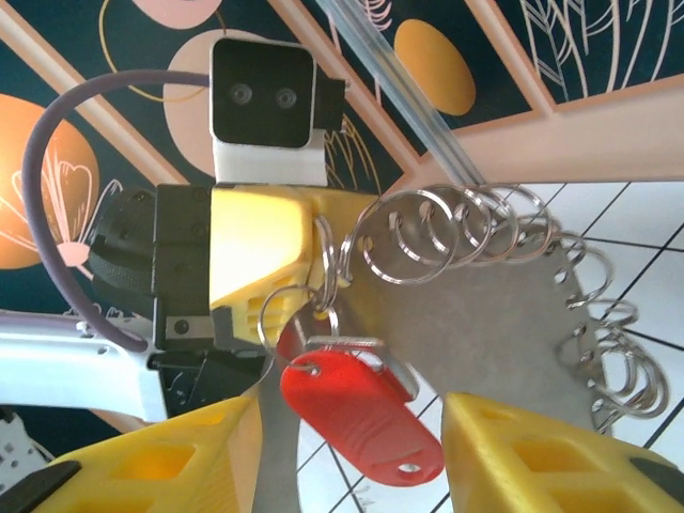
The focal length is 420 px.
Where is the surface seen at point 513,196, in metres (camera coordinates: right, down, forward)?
(0.285, -0.107, 0.698)

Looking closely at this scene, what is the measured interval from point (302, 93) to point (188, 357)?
168 millimetres

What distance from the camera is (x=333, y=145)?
77.1cm

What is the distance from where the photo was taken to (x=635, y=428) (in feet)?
1.039

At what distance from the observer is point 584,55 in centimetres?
47.1

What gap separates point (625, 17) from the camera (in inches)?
16.10

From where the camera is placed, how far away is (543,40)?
496mm

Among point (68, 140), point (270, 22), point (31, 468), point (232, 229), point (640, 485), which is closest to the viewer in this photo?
point (640, 485)

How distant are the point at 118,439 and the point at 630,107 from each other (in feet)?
1.911

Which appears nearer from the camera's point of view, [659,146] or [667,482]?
[667,482]

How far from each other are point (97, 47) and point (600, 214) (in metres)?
0.751

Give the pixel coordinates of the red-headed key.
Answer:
[363, 417]

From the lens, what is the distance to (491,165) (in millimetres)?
780

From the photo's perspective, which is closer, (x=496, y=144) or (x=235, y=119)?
(x=235, y=119)

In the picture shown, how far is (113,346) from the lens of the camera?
0.900 ft

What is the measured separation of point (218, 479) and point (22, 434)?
41.5 cm

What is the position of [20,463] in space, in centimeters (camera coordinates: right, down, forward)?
(-27.6, 17.4, 36.1)

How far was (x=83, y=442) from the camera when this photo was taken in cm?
71.2
